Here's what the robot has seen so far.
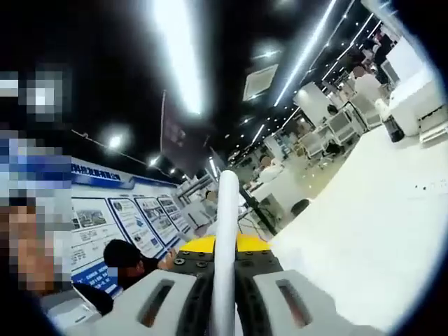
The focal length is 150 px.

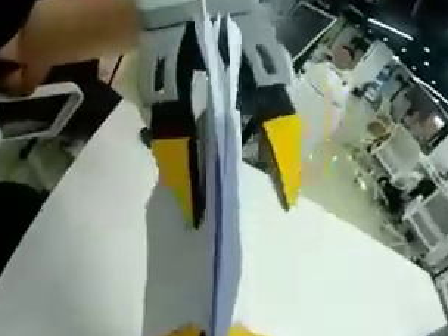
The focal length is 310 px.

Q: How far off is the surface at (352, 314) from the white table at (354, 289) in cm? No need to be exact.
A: 7
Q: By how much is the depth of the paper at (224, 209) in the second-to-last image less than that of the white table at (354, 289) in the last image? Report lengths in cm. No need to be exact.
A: 49
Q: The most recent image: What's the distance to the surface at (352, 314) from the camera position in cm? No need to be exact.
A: 53
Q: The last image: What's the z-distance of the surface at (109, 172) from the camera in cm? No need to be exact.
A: 46
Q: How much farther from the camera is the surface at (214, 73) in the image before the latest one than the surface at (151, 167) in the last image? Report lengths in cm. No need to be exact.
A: 164
